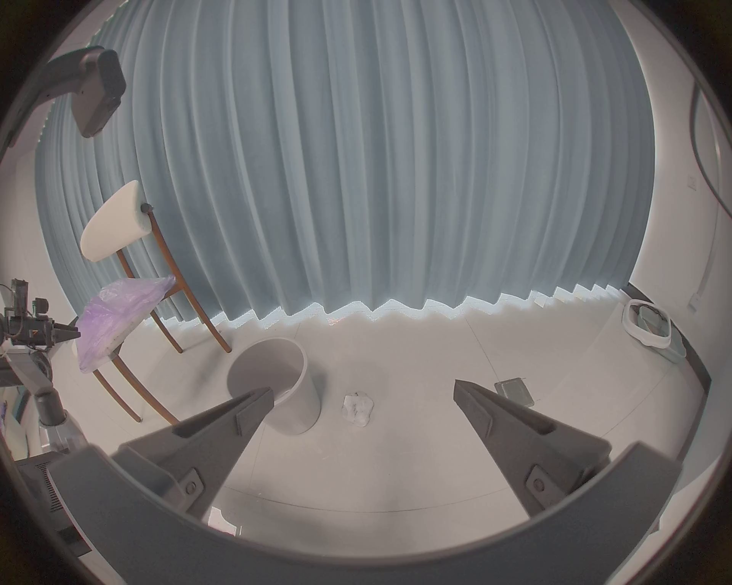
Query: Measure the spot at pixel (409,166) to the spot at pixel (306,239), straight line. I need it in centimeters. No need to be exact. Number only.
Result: 48
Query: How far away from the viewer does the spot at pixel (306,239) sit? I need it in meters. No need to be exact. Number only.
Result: 0.77
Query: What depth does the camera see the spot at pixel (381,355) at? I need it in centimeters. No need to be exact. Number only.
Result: 71
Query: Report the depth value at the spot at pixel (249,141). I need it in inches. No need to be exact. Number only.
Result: 21
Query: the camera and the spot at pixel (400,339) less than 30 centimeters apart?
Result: no
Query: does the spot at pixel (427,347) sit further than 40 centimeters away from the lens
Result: yes
